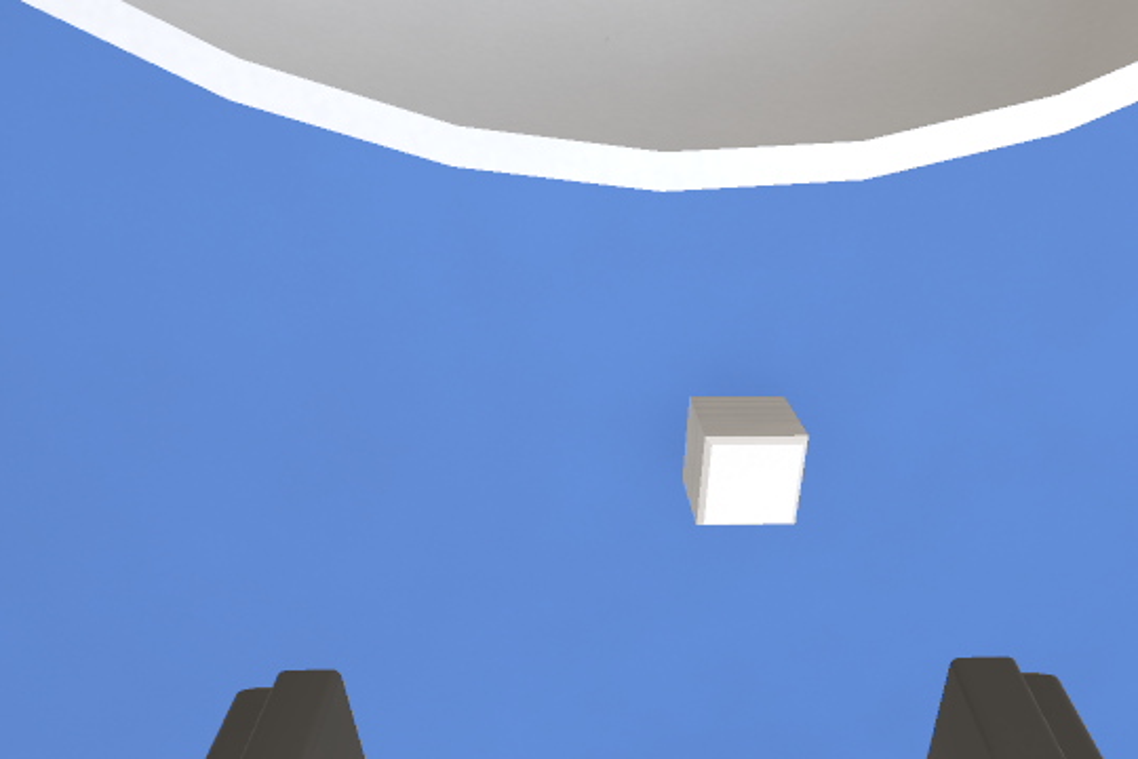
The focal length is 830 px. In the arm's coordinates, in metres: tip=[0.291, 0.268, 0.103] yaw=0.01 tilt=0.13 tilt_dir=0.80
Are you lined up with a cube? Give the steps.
Cube: at (742, 460)
Going straight down, the gripper lands at: (604, 459)
Error right in the image ≈ 0.022 m
Error up in the image ≈ 0.008 m
Image right, in the arm's axes = (cos(yaw), sin(yaw)) = (cos(0.01), sin(0.01)) = (1.000, 0.010)
Image up, in the arm's axes = (-sin(yaw), cos(yaw)) = (-0.010, 1.000)
Move = error right * image right + error up * image up = 0.022 * (1.000, 0.010) + 0.008 * (-0.010, 1.000) = (0.022, 0.008) m
New position = tip + move = (0.291, 0.268) + (0.022, 0.008) = (0.313, 0.276) m
Distance to move = sqrt(0.022^2 + 0.008^2) = 0.023 m
Lined up (within 0.02 m)? 0.023 >= 0.02, so no
